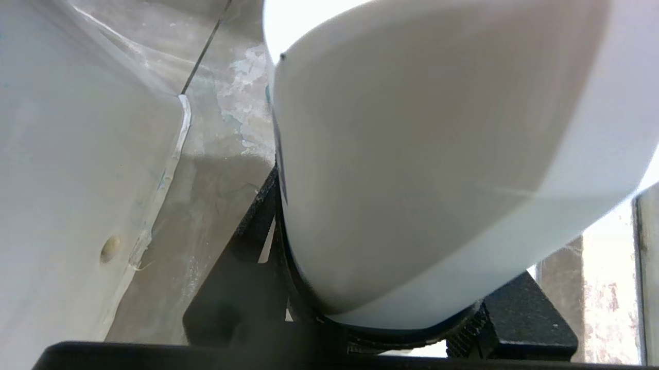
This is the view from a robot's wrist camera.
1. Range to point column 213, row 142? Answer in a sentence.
The camera sees point column 213, row 142 at a depth of 28 cm.
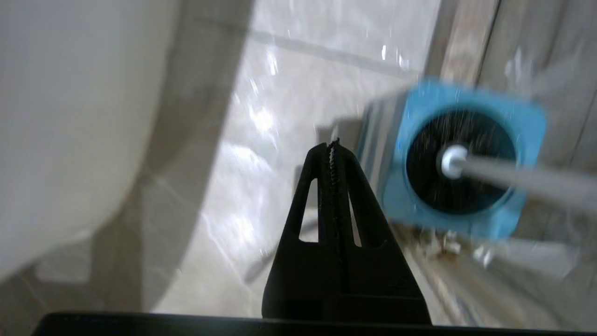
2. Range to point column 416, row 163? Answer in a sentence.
The camera sees point column 416, row 163 at a depth of 20 cm.
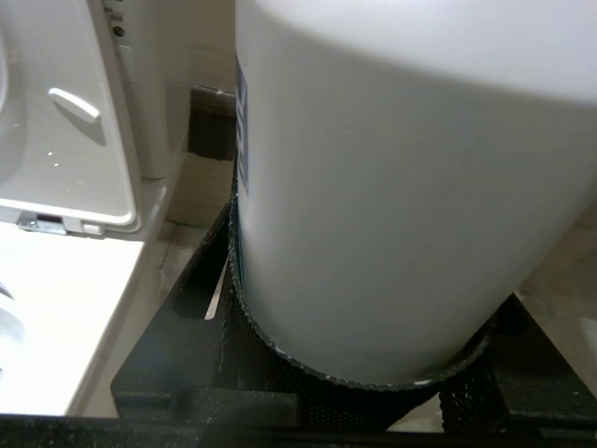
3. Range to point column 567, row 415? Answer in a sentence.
The camera sees point column 567, row 415 at a depth of 7 cm.
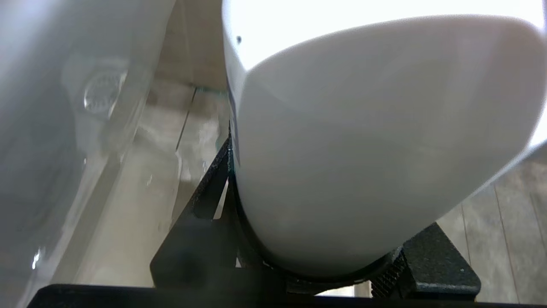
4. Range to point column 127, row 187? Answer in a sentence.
The camera sees point column 127, row 187 at a depth of 45 cm.
